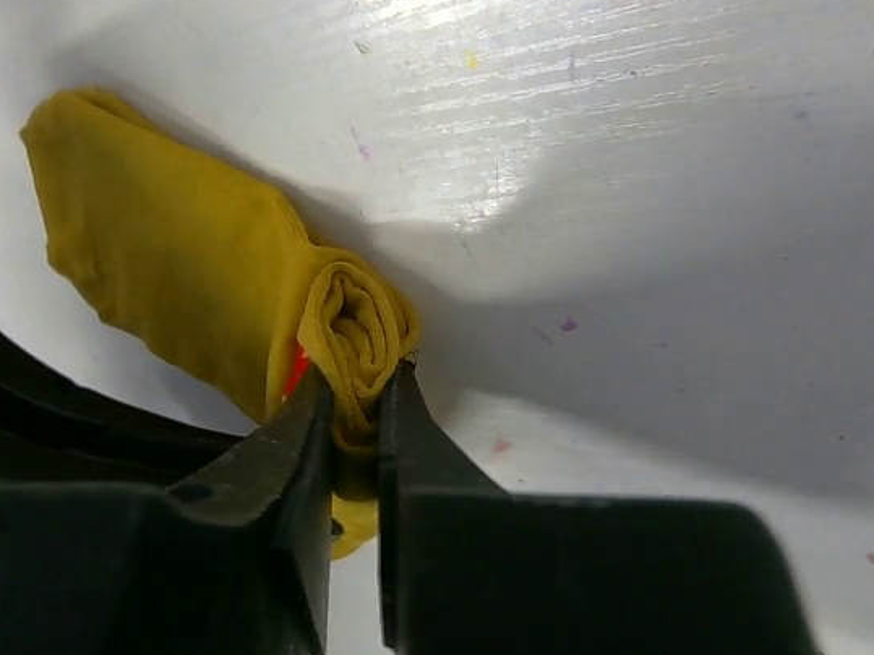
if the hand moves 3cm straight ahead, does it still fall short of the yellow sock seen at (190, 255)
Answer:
yes
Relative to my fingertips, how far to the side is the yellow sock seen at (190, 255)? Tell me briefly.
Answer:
Maybe 4.9cm to the left.
